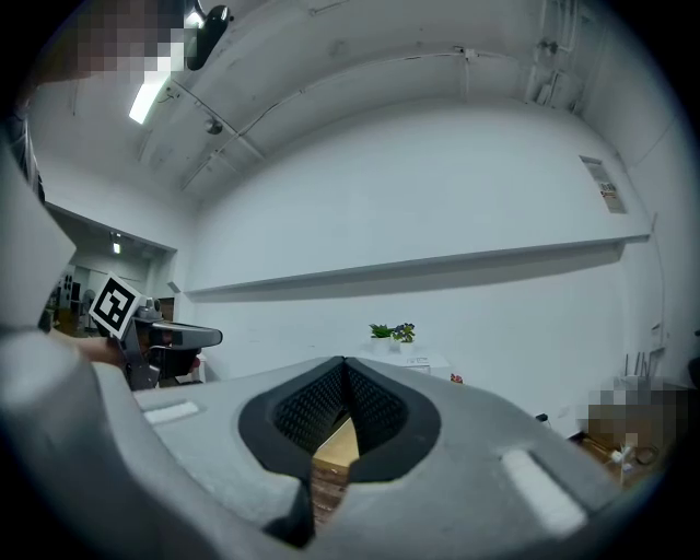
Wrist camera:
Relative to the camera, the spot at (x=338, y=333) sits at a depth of 42.3 inches.
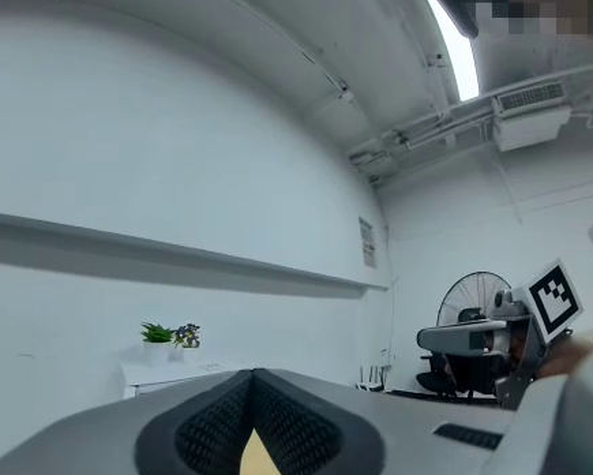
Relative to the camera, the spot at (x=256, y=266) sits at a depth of 47.4 inches.
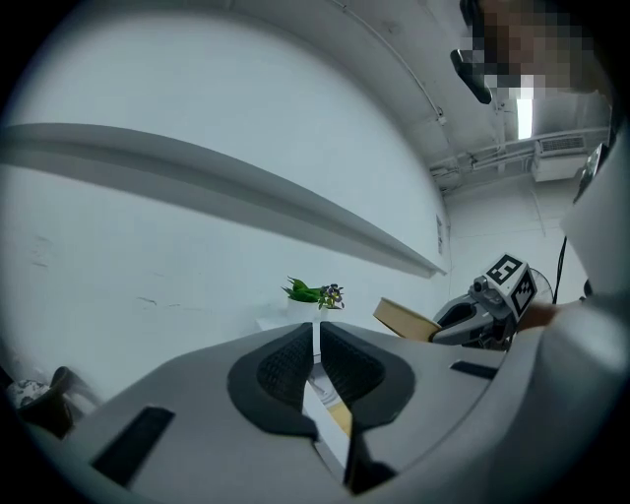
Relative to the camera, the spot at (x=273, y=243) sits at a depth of 23.4 inches.
